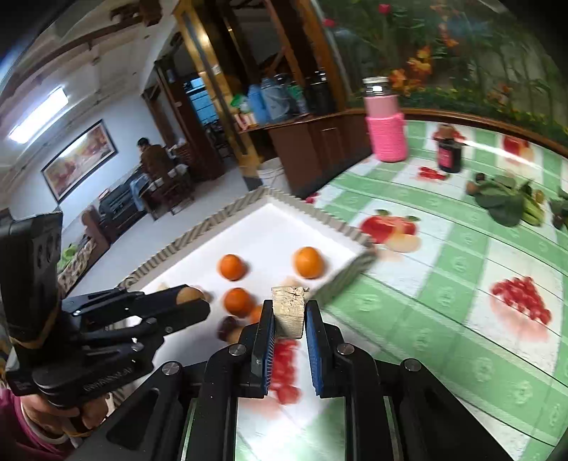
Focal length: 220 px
Would you say the person at column 154, row 160 sits under 50 inches away from the camera?
(1) No (2) Yes
(1) No
what depth is the brown fruit at column 189, row 295 at
(1) 3.2 inches (2) 6.4 inches
(2) 6.4 inches
distance from camera to pixel column 257, row 178?
(1) 159.5 inches (2) 47.0 inches (3) 86.6 inches
(3) 86.6 inches
How far off is the pale beige chunk at column 289, row 310 from pixel column 227, row 130?
(1) 46.3 inches (2) 93.7 inches (3) 189.9 inches
(2) 93.7 inches
Checking: how far is the pale beige chunk at column 289, row 310 from my camera right now?
(1) 4.4 inches (2) 3.1 inches (3) 6.2 inches (4) 2.2 inches
(1) 4.4 inches
How far back is pixel column 130, row 101 relative to pixel column 462, row 264, as seen by the camera?
(1) 208.2 inches (2) 109.8 inches
(2) 109.8 inches
what depth is pixel column 317, row 81 at
(1) 115.5 inches (2) 45.7 inches (3) 28.8 inches (4) 72.7 inches
(2) 45.7 inches
Given pixel column 318, row 325 and pixel column 227, row 130, return the one closer to the camera.
(1) pixel column 227, row 130 (2) pixel column 318, row 325
(2) pixel column 318, row 325
